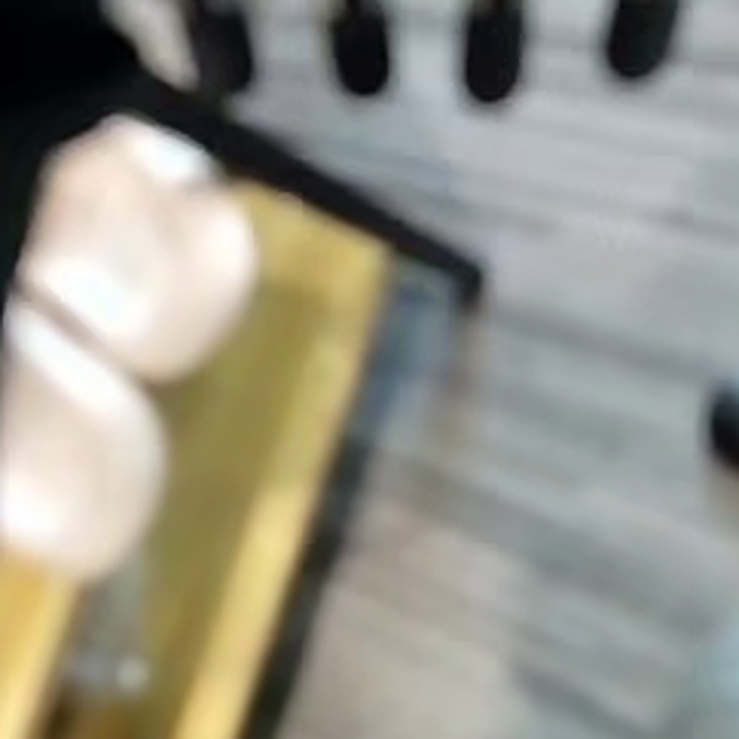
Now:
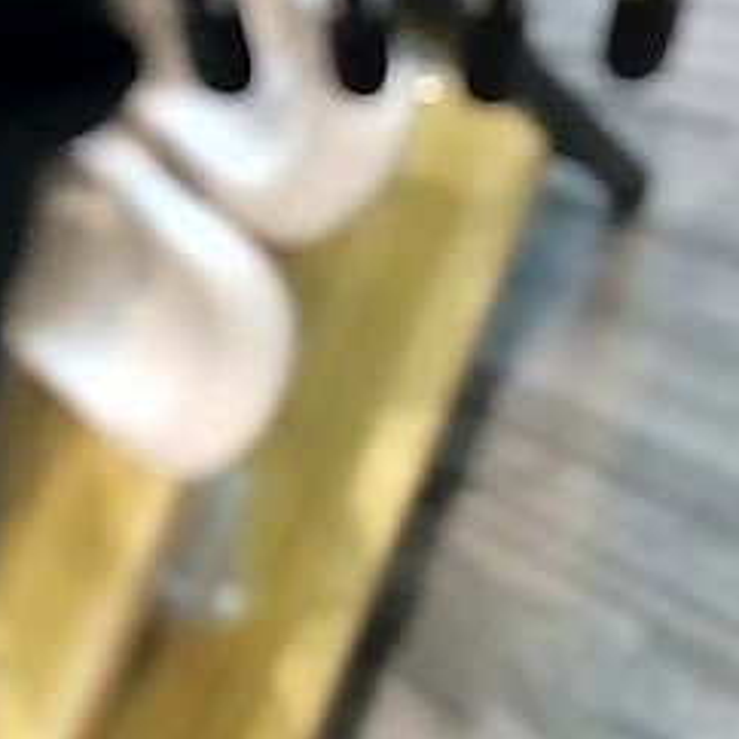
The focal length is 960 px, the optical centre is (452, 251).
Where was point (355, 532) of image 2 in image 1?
[245, 601]
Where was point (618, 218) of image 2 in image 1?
[464, 306]
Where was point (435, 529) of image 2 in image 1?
[320, 590]
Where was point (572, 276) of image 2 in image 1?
[427, 359]
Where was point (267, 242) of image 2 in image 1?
[140, 377]
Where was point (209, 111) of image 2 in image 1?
[92, 276]
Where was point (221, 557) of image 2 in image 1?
[122, 637]
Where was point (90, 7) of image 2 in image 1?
on the gripper
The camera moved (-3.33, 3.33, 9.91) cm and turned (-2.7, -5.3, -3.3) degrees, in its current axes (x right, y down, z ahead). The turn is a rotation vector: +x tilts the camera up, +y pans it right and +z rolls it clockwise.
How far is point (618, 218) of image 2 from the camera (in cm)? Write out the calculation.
In image 1: (464, 306)
Lens distortion: small
Without the rotation = (464, 306) rotated by (2.7, 5.3, 3.3) degrees = (551, 264)
Shift in x = 551 − 618 = -67 px
Pixels from centre = 551 − 452 = 99 px
Depth = (focal length × move right − pixels from centre × move ahead) / shift = (960 × (-3.33) − 99 × 9.91) / (-67) = (-3196.8 − 981.09) / (-67) = -4177.89 / (-67) = 62.4 cm
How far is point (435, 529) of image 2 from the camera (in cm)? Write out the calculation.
In image 1: (320, 590)
Lens distortion: small
Without the rotation = (320, 590) rotated by (2.7, 5.3, 3.3) degrees = (393, 532)
Shift in x = 393 − 435 = -42 px
Pixels from centre = 393 − 452 = -59 px
Depth = (focal length × move right − pixels from centre × move ahead) / shift = (960 × (-3.33) − (-59) × 9.91) / (-42) = (-3196.8 − (-584.69)) / (-42) = -2612.11 / (-42) = 62.2 cm
